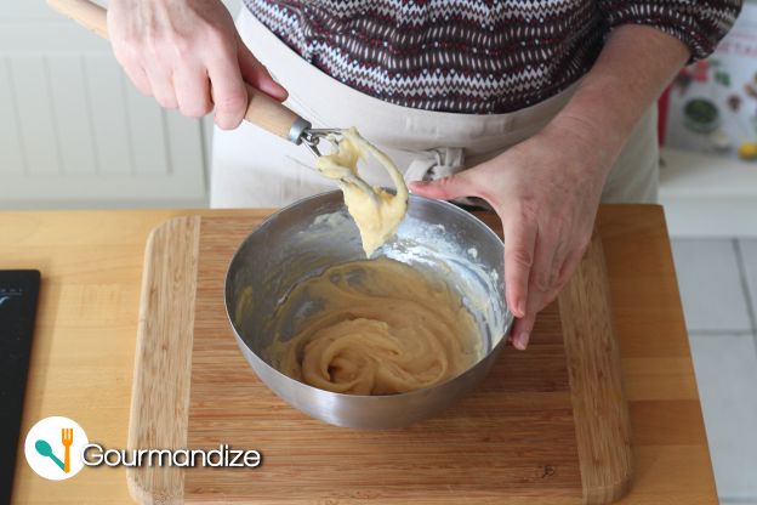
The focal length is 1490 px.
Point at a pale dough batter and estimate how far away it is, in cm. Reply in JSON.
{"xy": [376, 330], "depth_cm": 120.9}
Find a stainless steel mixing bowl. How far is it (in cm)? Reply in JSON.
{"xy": [340, 244], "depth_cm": 125.9}
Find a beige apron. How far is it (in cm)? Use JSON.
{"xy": [392, 131], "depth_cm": 127.6}
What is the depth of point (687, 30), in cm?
126.9
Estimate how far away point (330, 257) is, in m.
1.263
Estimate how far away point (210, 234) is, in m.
1.276
